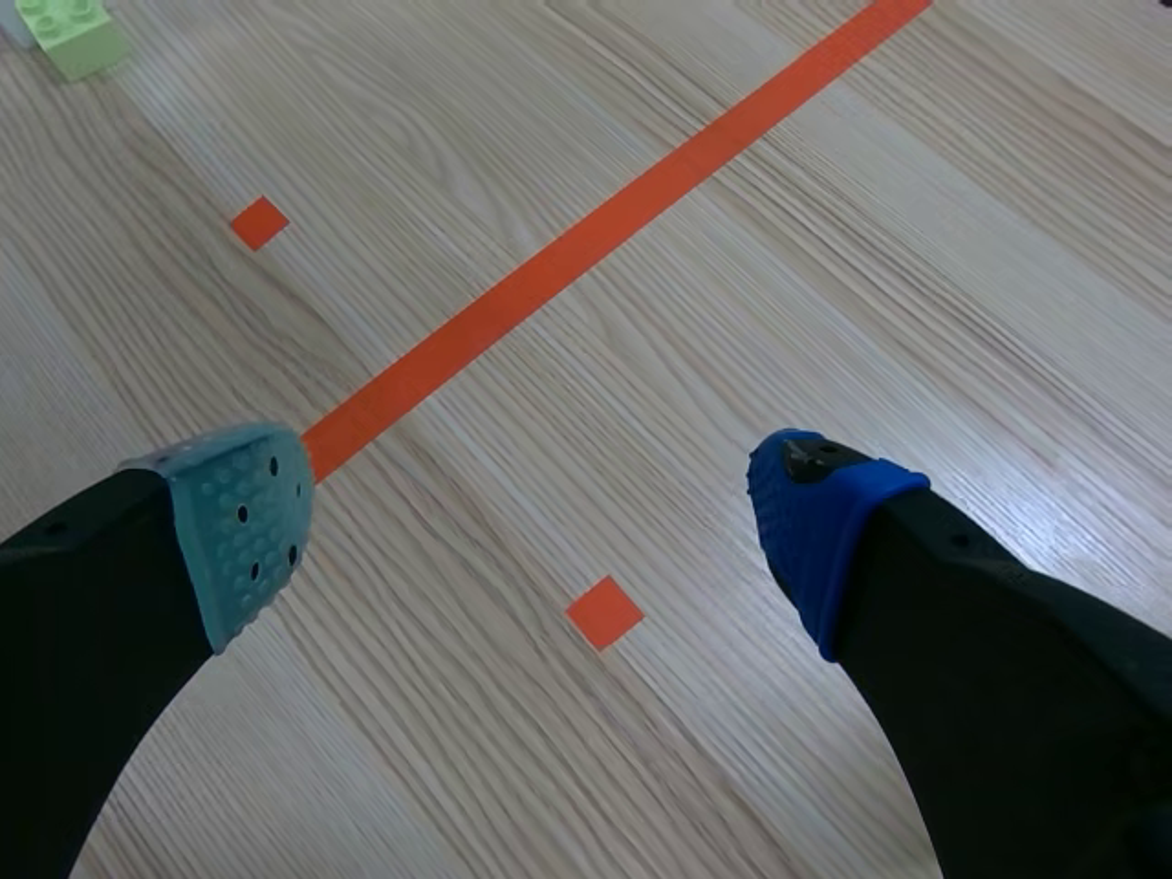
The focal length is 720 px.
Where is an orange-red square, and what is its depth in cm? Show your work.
Location: (605, 612)
Edge pixels: (580, 633), (626, 595)
Apparent size = sqrt((626 - 580)**2 + (633 - 595)**2) = 60 px
True size ~ 2.1 cm
Depth = focal length * true size / apparent size = 720 * 2.1 / 60 = 25.2 cm
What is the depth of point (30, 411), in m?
0.27
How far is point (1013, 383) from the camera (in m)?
0.28
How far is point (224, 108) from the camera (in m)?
0.32
